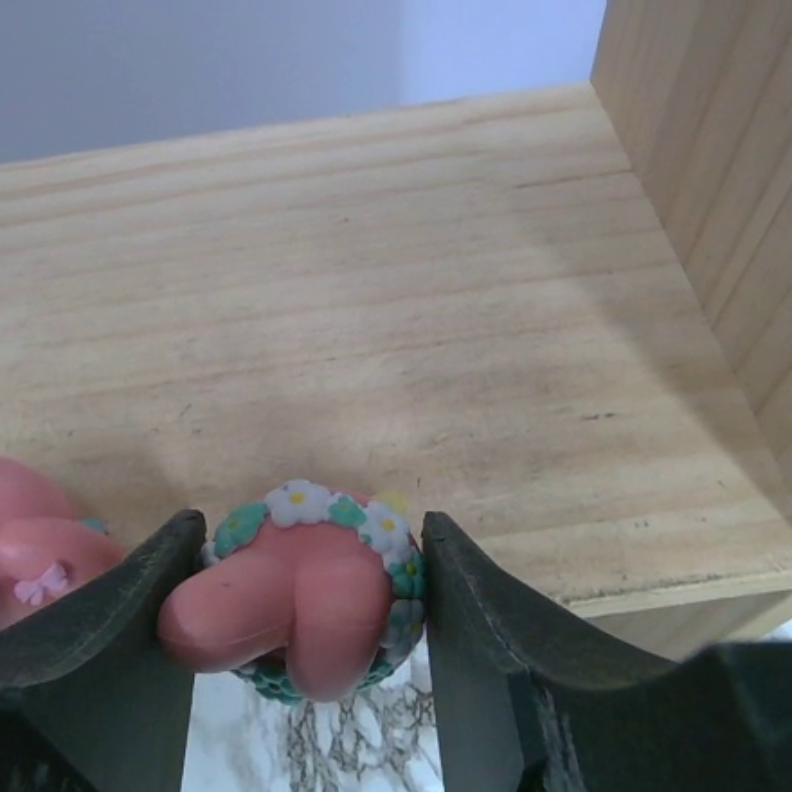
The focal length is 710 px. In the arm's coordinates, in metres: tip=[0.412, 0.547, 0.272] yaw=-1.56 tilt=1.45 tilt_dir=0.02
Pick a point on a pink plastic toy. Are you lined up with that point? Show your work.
Pink plastic toy: at (305, 603)
Spot straight below the gripper: (314, 529)
Gap right in the picture: about 0.002 m
Gap up in the picture: about -0.027 m
Picture right, in the arm's axes = (cos(yaw), sin(yaw)) = (cos(-1.56), sin(-1.56)) = (0.011, -1.000)
Picture up, in the arm's axes = (-sin(yaw), cos(yaw)) = (1.000, 0.011)
Move = gap right * picture right + gap up * picture up = 0.002 * (0.011, -1.000) + (-0.027) * (1.000, 0.011) = (-0.027, -0.002) m
Target = tip + move = (0.412, 0.547) + (-0.027, -0.002) = (0.385, 0.545) m
Length of the move = sqrt((-0.027)^2 + (-0.002)^2) = 0.027 m
Lined up (within 0.02 m)? 0.027 >= 0.02, so no
